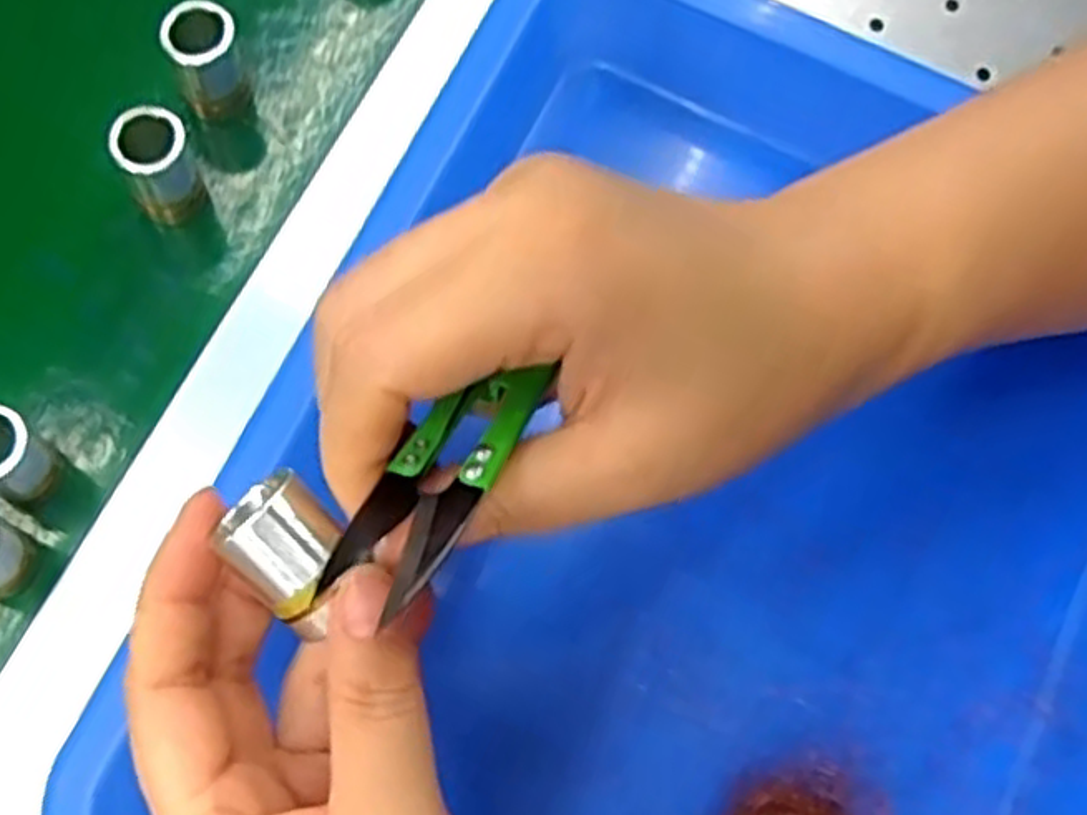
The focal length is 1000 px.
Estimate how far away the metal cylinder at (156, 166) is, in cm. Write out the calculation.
Endpoints: (129, 108), (186, 222)
True span ≈ 4.1 cm
Span in the image = √((186 - 129)² + (222 - 108)²) = 127 px
Depth = focal length × true span / span in the image = 1000 × 4.1 / 127 = 32.3 cm
